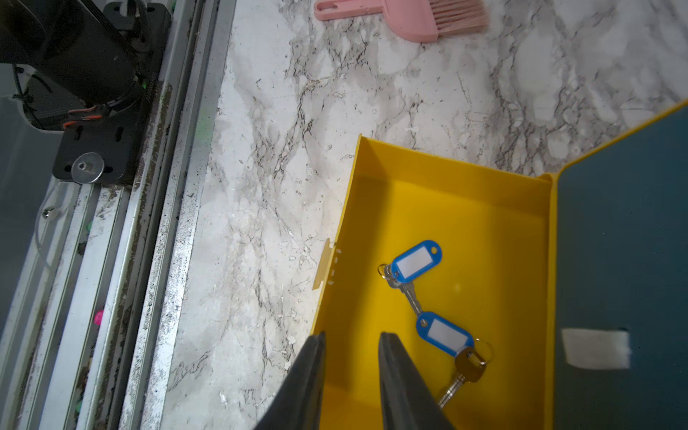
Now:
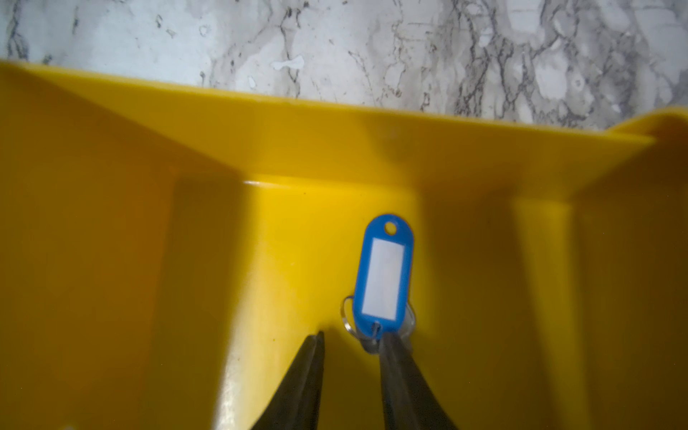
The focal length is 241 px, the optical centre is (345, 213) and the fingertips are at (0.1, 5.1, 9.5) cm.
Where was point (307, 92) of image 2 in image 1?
[419, 143]
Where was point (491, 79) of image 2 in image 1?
[519, 144]
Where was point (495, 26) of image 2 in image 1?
[524, 116]
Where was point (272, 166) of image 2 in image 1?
[402, 177]
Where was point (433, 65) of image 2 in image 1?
[486, 134]
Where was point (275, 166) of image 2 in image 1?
[404, 177]
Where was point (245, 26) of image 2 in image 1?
[392, 110]
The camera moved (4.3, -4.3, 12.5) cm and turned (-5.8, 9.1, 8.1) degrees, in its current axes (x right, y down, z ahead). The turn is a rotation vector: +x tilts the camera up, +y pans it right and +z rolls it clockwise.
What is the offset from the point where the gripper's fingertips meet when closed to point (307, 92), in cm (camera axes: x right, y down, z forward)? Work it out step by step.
In image 1: (419, 143)
Lens distortion: small
With the camera's turn undone = (419, 143) rotated by (5.8, -9.1, -8.1) degrees = (369, 111)
Parallax in x = 369 - 307 = 62 px
Pixels from centre = 369 - 345 = 24 px
Depth = (focal length * move right - pixels from centre * move ahead) / parallax = (241 * 4.3 - 24 * 12.5) / 62 = (1036.3 - 300) / 62 = 736.3 / 62 = 11.9 cm
Right of the camera ~ -1.9 cm
Down from the camera ~ -5.6 cm
Offset = (right, down, depth) - fingertips = (-1.9, -5.6, 11.9) - (0.1, 5.1, 9.5) = (-2.0, -10.7, 2.4) cm
Between the fingers? no
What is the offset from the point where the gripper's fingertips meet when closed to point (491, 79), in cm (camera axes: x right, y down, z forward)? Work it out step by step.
In image 1: (519, 144)
Lens distortion: small
With the camera's turn undone = (519, 144) rotated by (5.8, -9.1, -8.1) degrees = (460, 104)
Parallax in x = 460 - 491 = -31 px
Pixels from centre = 460 - 345 = 115 px
Depth = (focal length * move right - pixels from centre * move ahead) / parallax = (241 * 4.3 - 115 * 12.5) / (-31) = (1036.3 - 1437.5) / (-31) = -401.2 / (-31) = 12.9 cm
Right of the camera ~ 7.8 cm
Down from the camera ~ -6.7 cm
Offset = (right, down, depth) - fingertips = (7.8, -6.7, 12.9) - (0.1, 5.1, 9.5) = (7.7, -11.8, 3.4) cm
Between the fingers? no
